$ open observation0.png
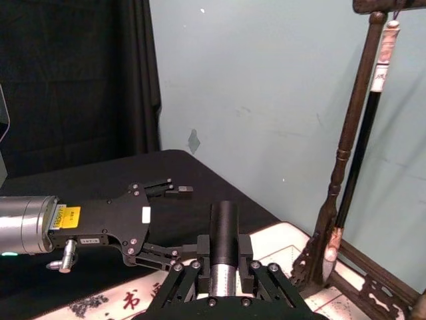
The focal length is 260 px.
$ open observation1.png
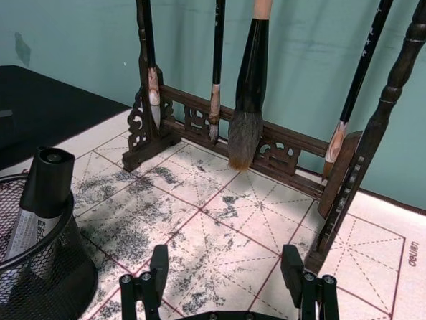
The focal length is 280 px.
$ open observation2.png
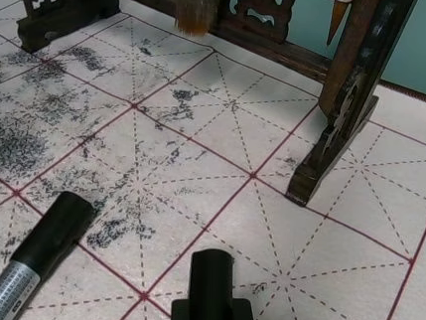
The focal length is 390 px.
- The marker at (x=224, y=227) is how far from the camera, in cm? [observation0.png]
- about 16.3 centimeters
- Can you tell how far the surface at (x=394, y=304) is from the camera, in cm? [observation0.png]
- about 24.2 centimeters
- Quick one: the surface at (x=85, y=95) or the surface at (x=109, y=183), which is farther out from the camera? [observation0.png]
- the surface at (x=85, y=95)
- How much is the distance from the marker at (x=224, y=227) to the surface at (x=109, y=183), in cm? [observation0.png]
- about 51.4 centimeters
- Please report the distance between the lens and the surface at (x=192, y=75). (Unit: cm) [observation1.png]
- about 42.8 centimeters
